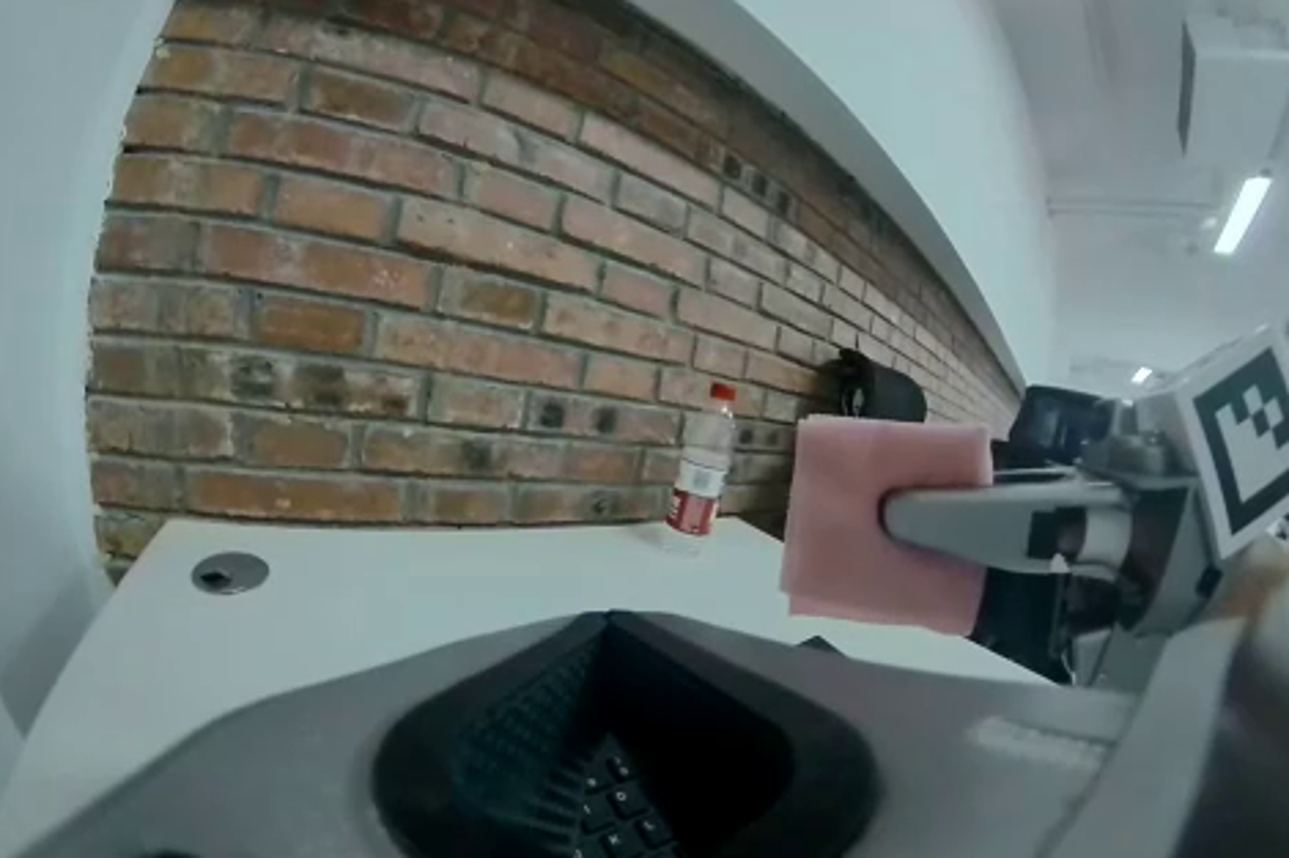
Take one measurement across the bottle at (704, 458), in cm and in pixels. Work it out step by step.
True span ≈ 20.8 cm
Opposite edges: (688, 546), (719, 385)
Span in pixels = √((719 − 688)² + (546 − 385)²) = 164 px
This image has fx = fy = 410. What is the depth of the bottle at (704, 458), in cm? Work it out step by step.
Depth = focal length × true span ÷ span in pixels = 410 × 20.8 ÷ 164 = 52.0 cm
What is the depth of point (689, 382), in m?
0.603
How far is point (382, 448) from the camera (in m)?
0.409
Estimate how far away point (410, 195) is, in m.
0.370
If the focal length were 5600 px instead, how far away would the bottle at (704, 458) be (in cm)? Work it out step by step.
Depth = focal length × true span ÷ span in pixels = 5600 × 20.8 ÷ 164 = 710.2 cm
